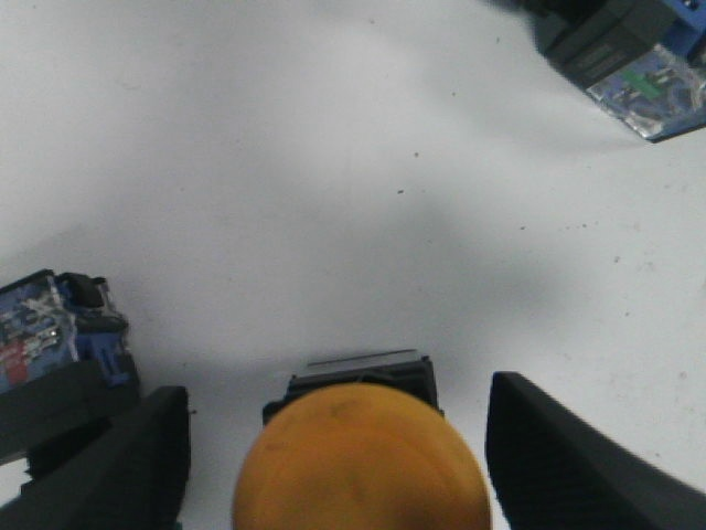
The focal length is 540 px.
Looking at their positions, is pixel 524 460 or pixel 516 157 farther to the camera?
pixel 516 157

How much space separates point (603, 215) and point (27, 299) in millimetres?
171

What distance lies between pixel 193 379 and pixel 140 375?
16 mm

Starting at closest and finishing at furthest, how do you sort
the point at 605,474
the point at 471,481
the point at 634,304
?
the point at 605,474
the point at 471,481
the point at 634,304

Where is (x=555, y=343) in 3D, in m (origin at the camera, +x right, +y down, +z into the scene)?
(0.063, 0.032, 0.171)

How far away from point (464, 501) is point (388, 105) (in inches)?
4.95

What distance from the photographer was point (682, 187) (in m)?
0.173

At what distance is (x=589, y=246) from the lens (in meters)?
0.173

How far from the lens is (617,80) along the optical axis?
15.5 centimetres

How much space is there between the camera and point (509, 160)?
0.575 feet

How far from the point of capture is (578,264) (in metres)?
0.172

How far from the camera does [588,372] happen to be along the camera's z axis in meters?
0.170

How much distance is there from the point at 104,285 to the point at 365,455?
0.118 meters

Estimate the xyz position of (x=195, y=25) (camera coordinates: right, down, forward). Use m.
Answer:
(-0.053, -0.072, 0.183)

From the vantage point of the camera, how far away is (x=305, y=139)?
0.586 ft

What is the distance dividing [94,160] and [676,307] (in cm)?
19.2

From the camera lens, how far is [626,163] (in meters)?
0.174

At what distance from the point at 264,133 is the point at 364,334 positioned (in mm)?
74

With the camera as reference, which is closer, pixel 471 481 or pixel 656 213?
pixel 471 481

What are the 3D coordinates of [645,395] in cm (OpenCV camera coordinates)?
(9.0, 4.8, 16.9)

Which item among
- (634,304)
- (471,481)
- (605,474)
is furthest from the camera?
(634,304)

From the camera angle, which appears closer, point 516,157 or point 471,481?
point 471,481

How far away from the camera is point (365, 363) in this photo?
0.539ft
